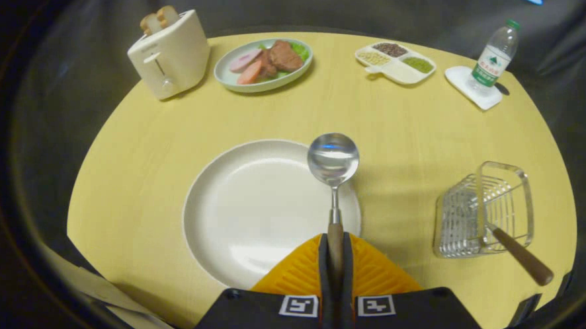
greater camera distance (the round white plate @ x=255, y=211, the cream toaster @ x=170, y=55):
The cream toaster.
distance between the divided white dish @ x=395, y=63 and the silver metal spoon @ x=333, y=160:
14.3 in.
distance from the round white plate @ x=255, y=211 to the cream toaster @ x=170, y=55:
14.7 in.
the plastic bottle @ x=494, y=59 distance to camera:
9.0 in.
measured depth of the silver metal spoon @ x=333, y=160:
7.8 in.
